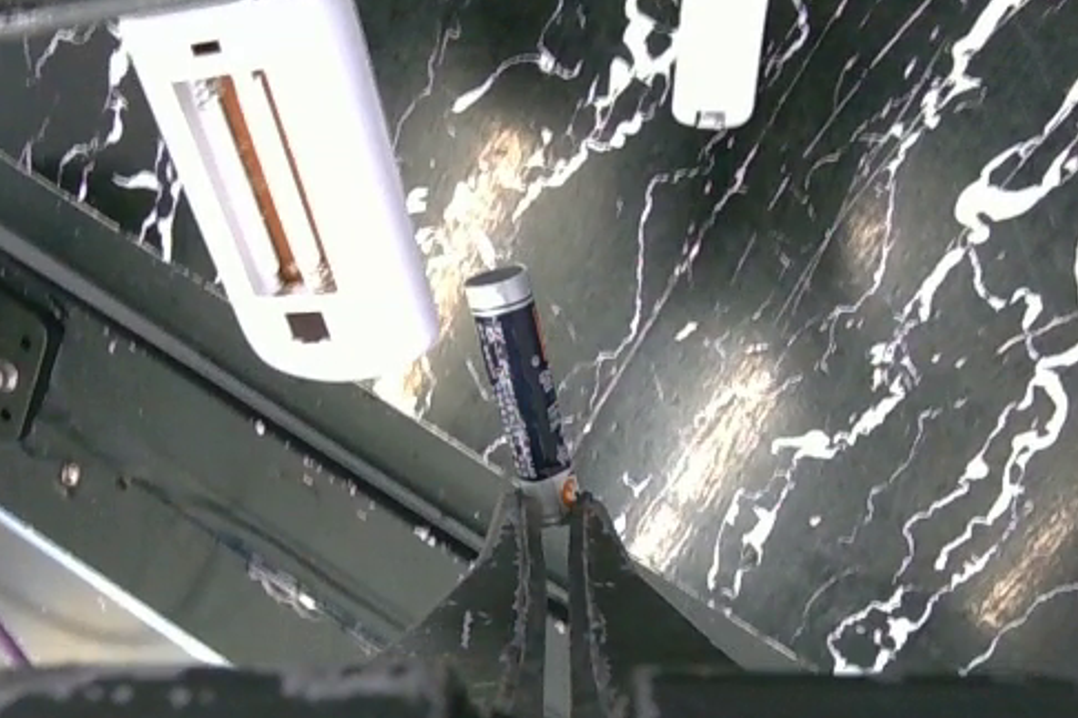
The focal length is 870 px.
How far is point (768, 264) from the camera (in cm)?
30.9
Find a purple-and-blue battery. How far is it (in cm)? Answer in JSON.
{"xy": [497, 295], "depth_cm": 12.8}
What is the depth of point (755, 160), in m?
0.301
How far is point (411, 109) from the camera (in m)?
0.327
